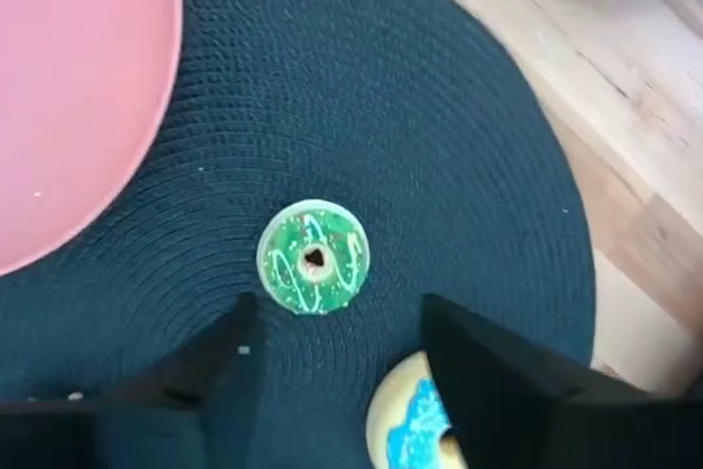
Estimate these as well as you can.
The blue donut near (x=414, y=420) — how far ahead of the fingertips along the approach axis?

Approx. 54 mm

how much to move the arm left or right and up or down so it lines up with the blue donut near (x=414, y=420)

Right by 41 mm; down by 88 mm

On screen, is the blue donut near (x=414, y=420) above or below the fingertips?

Below

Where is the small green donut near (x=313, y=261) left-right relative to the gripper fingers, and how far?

Left by 6 mm

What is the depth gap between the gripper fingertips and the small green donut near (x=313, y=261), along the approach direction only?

Approx. 72 mm

